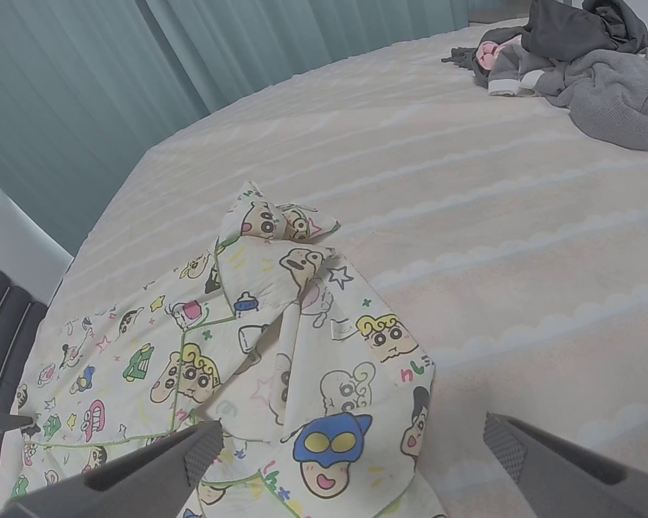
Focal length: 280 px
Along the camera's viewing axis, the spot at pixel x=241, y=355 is 214 mm out.
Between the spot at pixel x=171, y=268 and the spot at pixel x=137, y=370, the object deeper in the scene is the spot at pixel x=171, y=268.
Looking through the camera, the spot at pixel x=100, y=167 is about 1431 mm away.
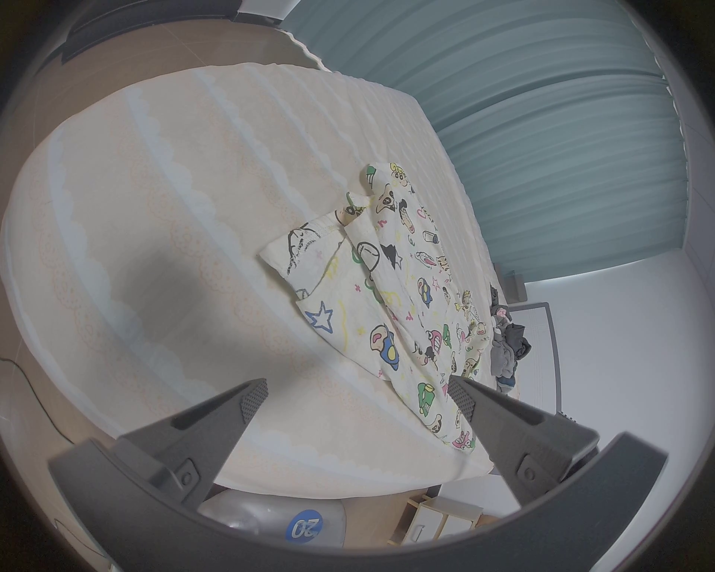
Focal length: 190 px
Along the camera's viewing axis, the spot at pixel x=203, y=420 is 42 mm out.
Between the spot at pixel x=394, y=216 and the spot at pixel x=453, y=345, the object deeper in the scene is the spot at pixel x=453, y=345.
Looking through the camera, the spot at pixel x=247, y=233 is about 125 mm away.
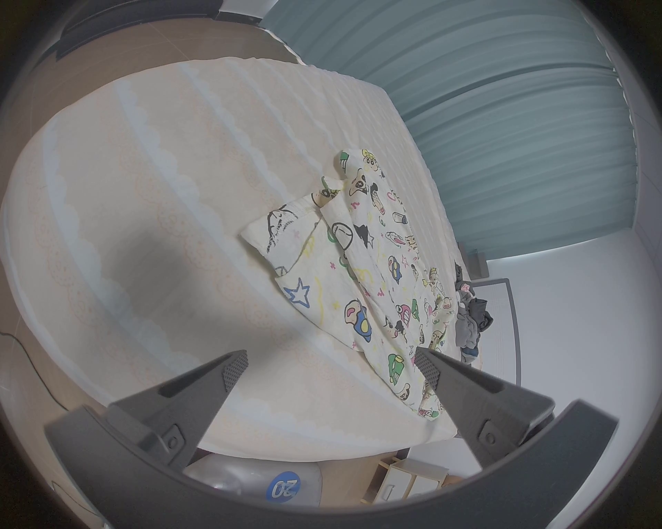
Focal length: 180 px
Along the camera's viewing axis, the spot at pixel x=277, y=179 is 164 mm out.
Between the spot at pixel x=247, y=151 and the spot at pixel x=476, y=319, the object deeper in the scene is the spot at pixel x=476, y=319.
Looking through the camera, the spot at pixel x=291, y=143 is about 187 mm away.
